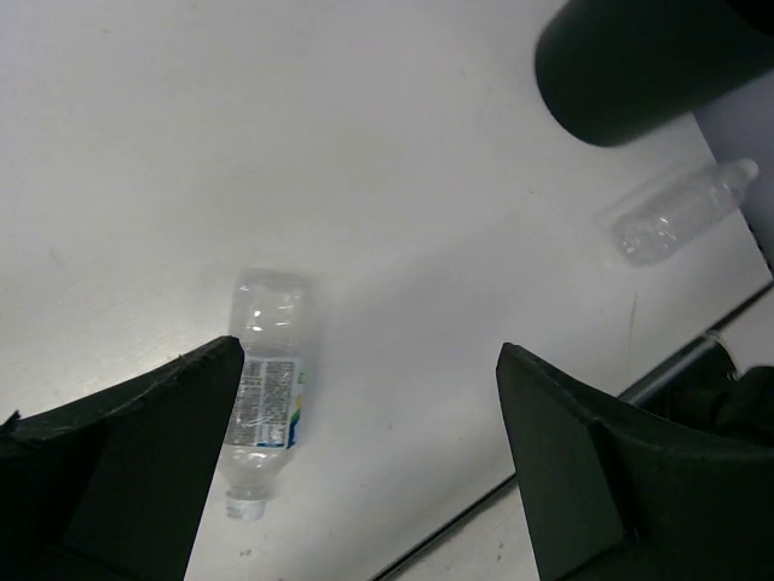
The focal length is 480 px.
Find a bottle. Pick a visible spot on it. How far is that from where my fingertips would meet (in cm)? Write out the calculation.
Where the fingertips would meet: pixel (367, 348), depth: about 14.9 cm
Bottle: pixel (686, 208), depth: about 57.3 cm
Ahead = object depth - fingertip depth = 57.3 - 14.9 = 42.4 cm
Right of the fingertips: about 37.1 cm
Down from the fingertips: about -12.2 cm
Total distance = sqrt(ahead^2 + right^2 + down^2) = sqrt(42.4^2 + 37.1^2 + (-12.2)^2) = 57.6 cm
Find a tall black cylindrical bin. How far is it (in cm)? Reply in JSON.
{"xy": [622, 65], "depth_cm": 44.4}
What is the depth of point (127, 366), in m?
0.393
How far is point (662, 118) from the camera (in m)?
0.489
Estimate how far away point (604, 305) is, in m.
0.537
